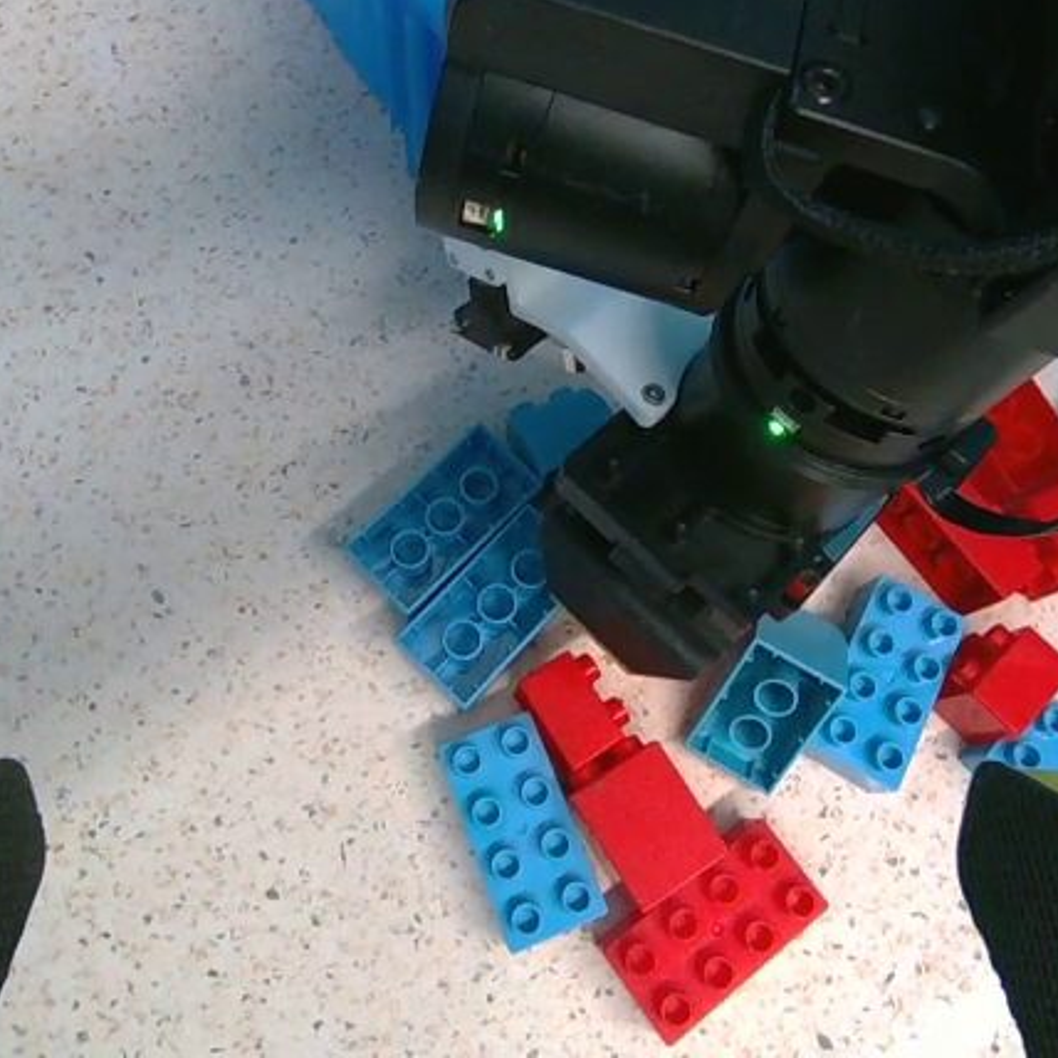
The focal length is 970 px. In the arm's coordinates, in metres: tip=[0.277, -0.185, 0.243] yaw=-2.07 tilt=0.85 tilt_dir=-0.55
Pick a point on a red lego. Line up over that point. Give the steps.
Red lego: at (688, 952)
Going straight down, the gripper lands at: (464, 835)
Gap right in the picture ~ 0.066 m
Gap up in the picture ~ -0.032 m
Picture right, in the arm's axes = (cos(yaw), sin(yaw)) = (cos(-2.07), sin(-2.07)) = (-0.479, -0.878)
Picture up, in the arm's axes = (-sin(yaw), cos(yaw)) = (0.878, -0.479)
Move = gap right * picture right + gap up * picture up = 0.066 * (-0.479, -0.878) + (-0.032) * (0.878, -0.479) = (-0.060, -0.043) m
New position = tip + move = (0.277, -0.185) + (-0.060, -0.043) = (0.217, -0.228) m
Distance to move = sqrt((-0.060)**2 + (-0.043)**2) = 0.074 m
Already lined up (within 0.02 m)? 0.074 >= 0.02, so no
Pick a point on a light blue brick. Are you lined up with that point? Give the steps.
Light blue brick: at (490, 611)
Going straight down, the gripper lands at: (464, 835)
Gap right in the picture ~ 0.007 m
Gap up in the picture ~ 0.068 m
Picture right, in the arm's axes = (cos(yaw), sin(yaw)) = (cos(-2.07), sin(-2.07)) = (-0.479, -0.878)
Picture up, in the arm's axes = (-sin(yaw), cos(yaw)) = (0.878, -0.479)
Move = gap right * picture right + gap up * picture up = 0.007 * (-0.479, -0.878) + 0.068 * (0.878, -0.479) = (0.056, -0.039) m
New position = tip + move = (0.277, -0.185) + (0.056, -0.039) = (0.333, -0.224) m
Distance to move = sqrt(0.056**2 + (-0.039)**2) = 0.068 m
Lined up (within 0.02 m)? 0.068 >= 0.02, so no
